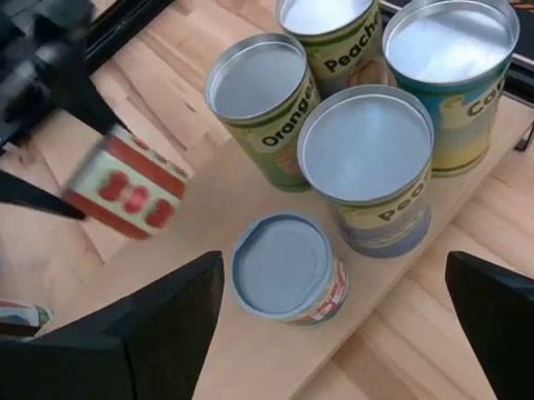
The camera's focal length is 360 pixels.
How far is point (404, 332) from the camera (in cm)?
26.7
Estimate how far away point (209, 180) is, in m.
0.325
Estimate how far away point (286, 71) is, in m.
0.218
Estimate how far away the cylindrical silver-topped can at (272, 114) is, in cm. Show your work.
Actual span: about 6.1 cm
Endpoints: (238, 142), (314, 82)
Span in pixels = sqrt((314 - 238)^2 + (142 - 82)^2) = 97 px
Depth = focal length * actual span / span in pixels = 360 * 6.1 / 97 = 22.6 cm
